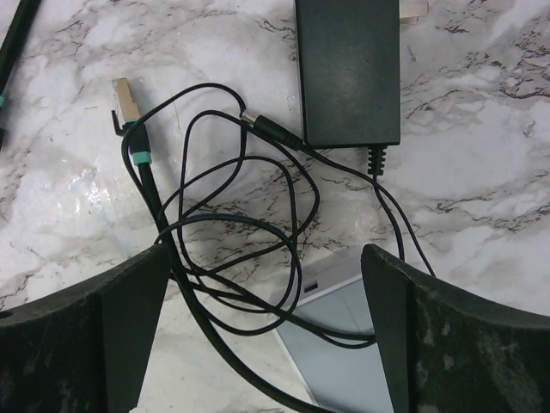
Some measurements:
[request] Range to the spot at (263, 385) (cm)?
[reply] 18.5 centimeters.
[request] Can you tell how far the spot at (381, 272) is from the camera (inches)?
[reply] 4.7 inches.
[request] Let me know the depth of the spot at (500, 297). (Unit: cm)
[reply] 20.6 centimeters.
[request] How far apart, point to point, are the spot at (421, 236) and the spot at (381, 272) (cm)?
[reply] 9.1 centimeters.
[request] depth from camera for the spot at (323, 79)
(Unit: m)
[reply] 0.151 meters.
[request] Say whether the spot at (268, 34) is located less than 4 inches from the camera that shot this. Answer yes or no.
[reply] No.
